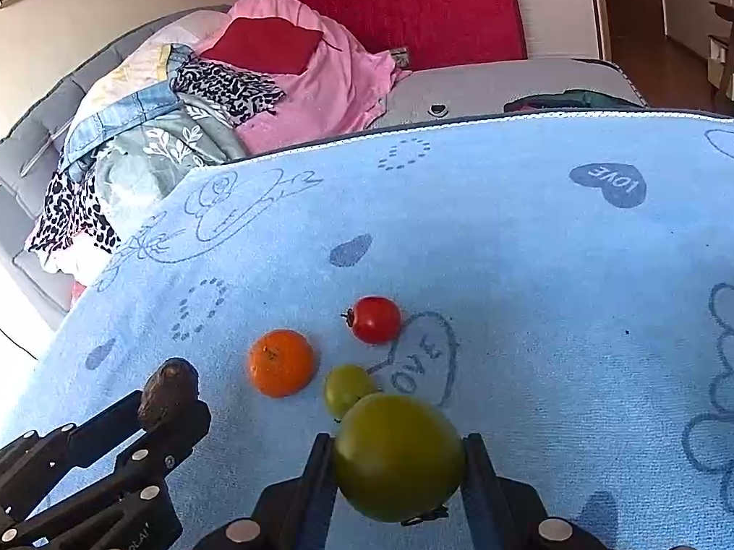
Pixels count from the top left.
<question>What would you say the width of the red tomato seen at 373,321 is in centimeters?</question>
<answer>3.0 centimeters</answer>
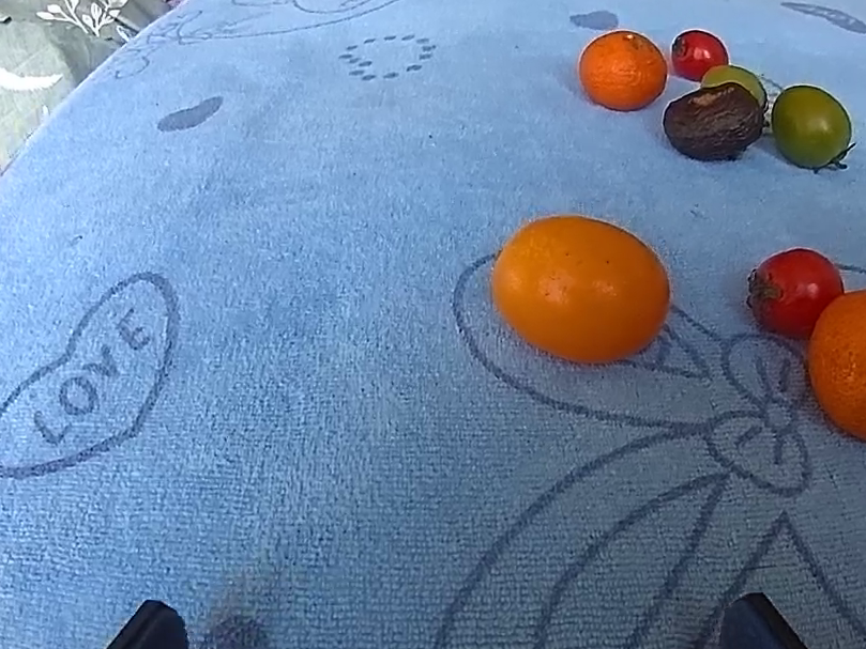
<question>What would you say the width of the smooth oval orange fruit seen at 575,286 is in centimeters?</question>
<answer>4.3 centimeters</answer>
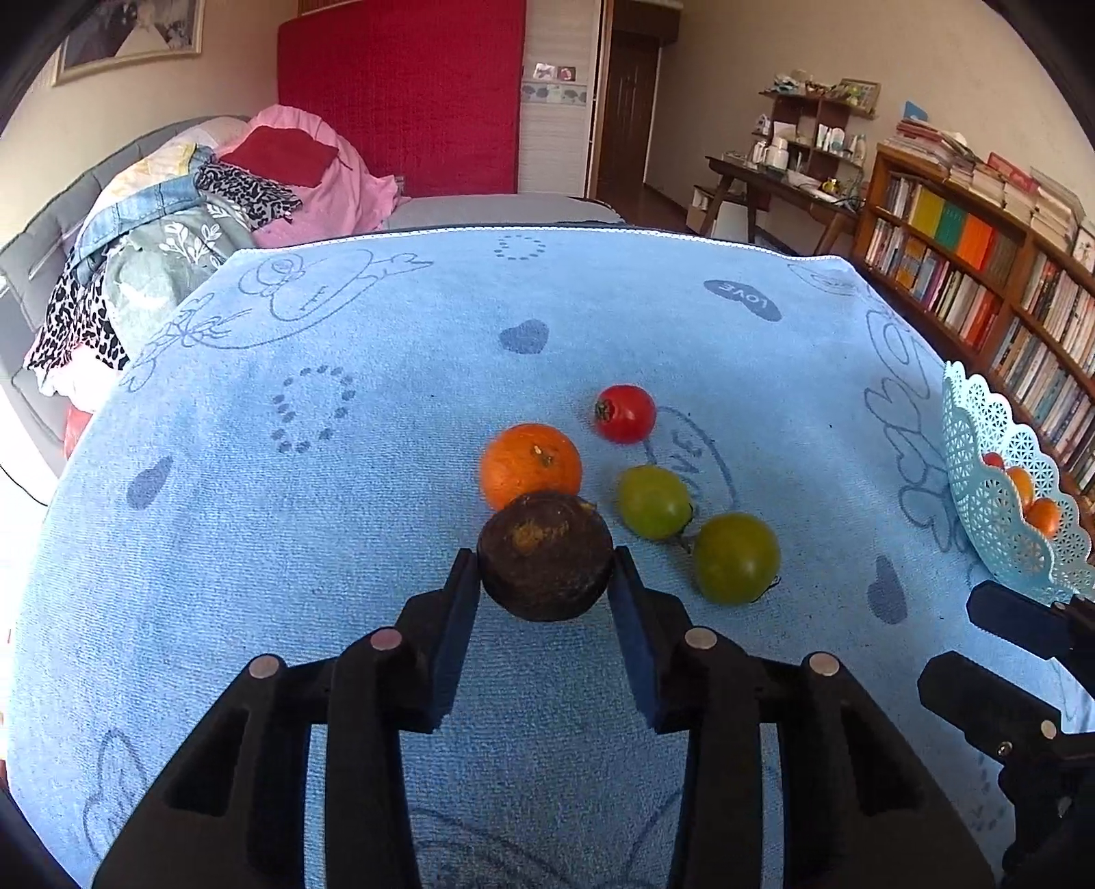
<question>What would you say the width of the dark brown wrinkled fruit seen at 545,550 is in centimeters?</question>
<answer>3.8 centimeters</answer>
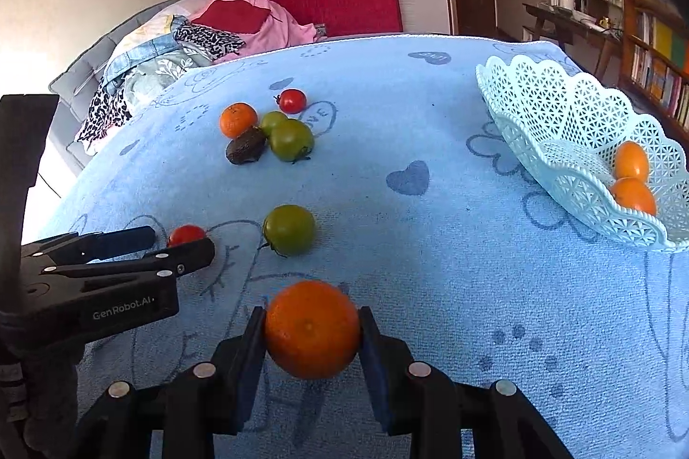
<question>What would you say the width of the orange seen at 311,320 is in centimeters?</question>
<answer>3.5 centimeters</answer>
